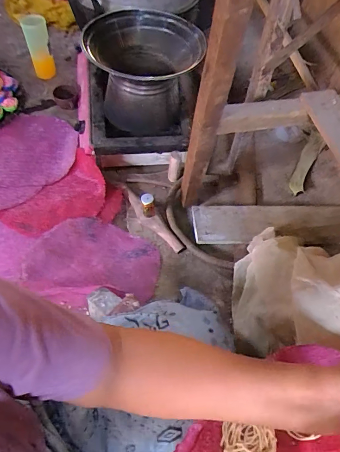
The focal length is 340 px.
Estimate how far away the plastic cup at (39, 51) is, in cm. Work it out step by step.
Edges: (30, 14), (51, 78)
True span ≈ 24.6 cm
Span in pixels = √((51 − 30)² + (78 − 14)²) = 67 px
Depth = focal length × true span ÷ span in pixels = 340 × 24.6 ÷ 67 = 124.8 cm
